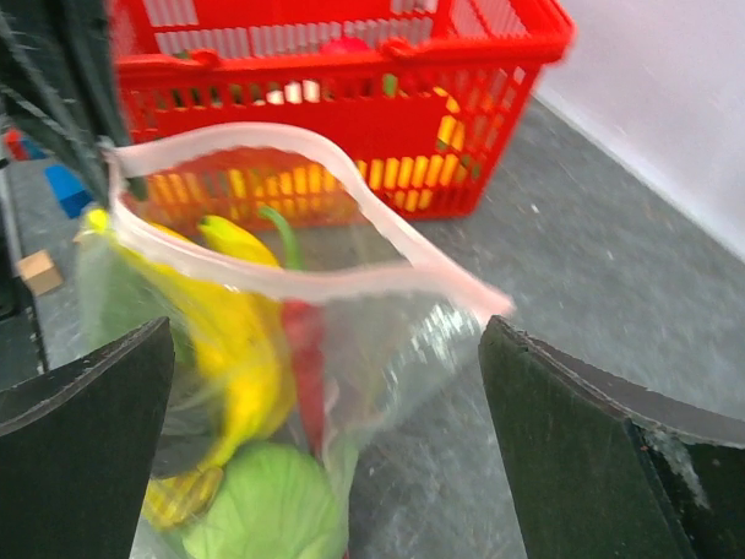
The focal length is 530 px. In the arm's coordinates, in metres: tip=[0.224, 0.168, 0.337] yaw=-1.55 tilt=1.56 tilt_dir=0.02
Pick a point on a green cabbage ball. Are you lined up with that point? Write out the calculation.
Green cabbage ball: pixel (275, 516)
Where the gripper would land, going straight down: (326, 519)
Error right in the picture ≈ -0.030 m
Error up in the picture ≈ -0.001 m
Picture right, in the arm's axes = (cos(yaw), sin(yaw)) = (cos(-1.55), sin(-1.55)) = (0.021, -1.000)
Picture up, in the arm's axes = (-sin(yaw), cos(yaw)) = (1.000, 0.021)
Move = error right * picture right + error up * picture up = -0.030 * (0.021, -1.000) + (-0.001) * (1.000, 0.021) = (-0.002, 0.030) m
Target = tip + move = (0.224, 0.168) + (-0.002, 0.030) = (0.222, 0.198) m
Distance to move = sqrt((-0.002)^2 + 0.030^2) = 0.030 m
Lined up (within 0.02 m)? 0.030 >= 0.02, so no
